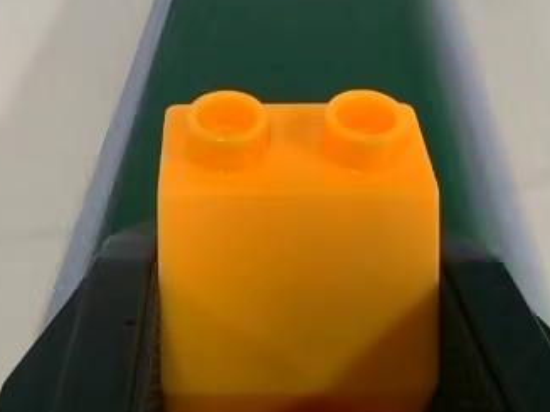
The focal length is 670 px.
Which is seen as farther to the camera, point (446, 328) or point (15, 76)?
point (15, 76)

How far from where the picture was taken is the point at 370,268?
0.252 ft

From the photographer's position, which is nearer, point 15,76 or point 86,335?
point 86,335

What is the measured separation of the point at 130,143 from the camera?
0.157 metres

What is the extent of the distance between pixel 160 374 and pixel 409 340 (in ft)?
0.096

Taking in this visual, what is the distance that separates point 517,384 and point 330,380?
22mm

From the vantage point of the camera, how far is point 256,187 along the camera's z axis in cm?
7.6

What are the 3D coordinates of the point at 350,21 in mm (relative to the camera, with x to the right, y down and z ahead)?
(22, -55, 200)

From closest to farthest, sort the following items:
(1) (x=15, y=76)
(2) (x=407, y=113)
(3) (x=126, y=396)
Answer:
(3) (x=126, y=396) → (2) (x=407, y=113) → (1) (x=15, y=76)

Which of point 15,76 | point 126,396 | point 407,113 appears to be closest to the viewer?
point 126,396

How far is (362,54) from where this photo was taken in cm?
18.7

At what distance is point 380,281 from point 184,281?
22mm

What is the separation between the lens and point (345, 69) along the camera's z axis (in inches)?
7.14

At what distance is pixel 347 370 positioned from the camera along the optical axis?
7.9cm

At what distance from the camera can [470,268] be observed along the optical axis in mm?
81

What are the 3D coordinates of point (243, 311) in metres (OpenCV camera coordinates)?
(-0.004, 0.012, 0.077)

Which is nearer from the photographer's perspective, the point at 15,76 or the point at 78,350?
the point at 78,350

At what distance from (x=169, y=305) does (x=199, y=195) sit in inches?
0.53

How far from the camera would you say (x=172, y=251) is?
3.00 inches

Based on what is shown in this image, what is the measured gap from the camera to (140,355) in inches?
2.58

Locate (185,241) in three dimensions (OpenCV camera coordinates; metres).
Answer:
(-0.010, 0.004, 0.076)
